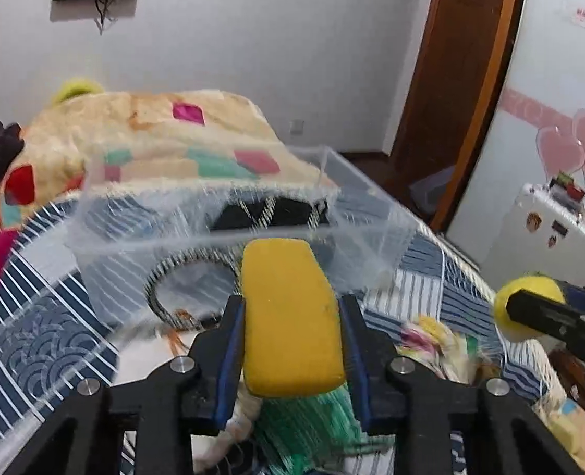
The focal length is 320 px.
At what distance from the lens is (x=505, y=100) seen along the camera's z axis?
3.312ft

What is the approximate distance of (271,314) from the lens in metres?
0.107

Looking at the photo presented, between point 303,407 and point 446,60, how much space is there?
225.2cm

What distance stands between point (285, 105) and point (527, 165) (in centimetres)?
134.3

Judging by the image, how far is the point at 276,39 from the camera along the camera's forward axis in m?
1.487

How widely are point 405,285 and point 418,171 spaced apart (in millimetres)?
2087

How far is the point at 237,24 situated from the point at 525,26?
1.342 meters

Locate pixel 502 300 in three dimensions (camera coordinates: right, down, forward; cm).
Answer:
(12.1, 3.8, 15.4)

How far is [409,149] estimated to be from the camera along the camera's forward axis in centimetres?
217.9

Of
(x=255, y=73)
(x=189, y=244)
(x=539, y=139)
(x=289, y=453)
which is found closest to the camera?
(x=289, y=453)

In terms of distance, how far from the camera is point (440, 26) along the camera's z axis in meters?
1.667

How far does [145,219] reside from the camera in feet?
0.988

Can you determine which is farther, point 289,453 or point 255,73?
point 255,73

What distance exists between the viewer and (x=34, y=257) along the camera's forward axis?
219 millimetres

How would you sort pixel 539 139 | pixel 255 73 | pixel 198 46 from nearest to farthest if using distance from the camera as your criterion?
1. pixel 539 139
2. pixel 198 46
3. pixel 255 73

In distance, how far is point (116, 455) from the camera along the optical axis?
55 millimetres

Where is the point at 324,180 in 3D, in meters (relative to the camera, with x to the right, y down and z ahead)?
(0.038, -0.067, 0.377)

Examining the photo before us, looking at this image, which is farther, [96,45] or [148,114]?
[96,45]

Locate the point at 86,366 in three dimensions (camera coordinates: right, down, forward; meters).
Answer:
(-0.132, 0.085, 0.164)

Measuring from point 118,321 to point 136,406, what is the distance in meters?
0.157

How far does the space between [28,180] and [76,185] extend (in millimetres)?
176

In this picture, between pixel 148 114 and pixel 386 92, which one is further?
pixel 386 92

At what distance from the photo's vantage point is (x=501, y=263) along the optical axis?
78.5cm
